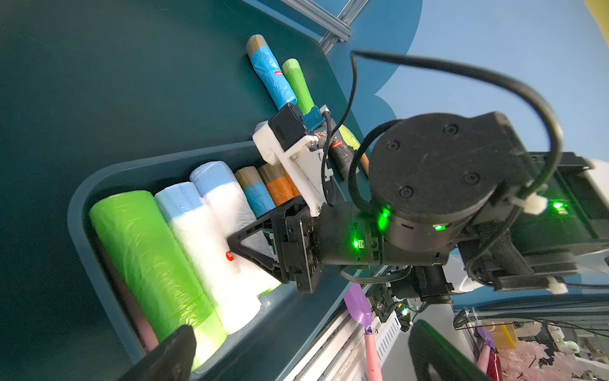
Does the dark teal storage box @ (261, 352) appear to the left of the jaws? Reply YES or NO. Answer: YES
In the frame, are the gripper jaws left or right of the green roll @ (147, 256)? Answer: right
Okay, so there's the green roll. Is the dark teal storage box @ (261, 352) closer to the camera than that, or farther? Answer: farther
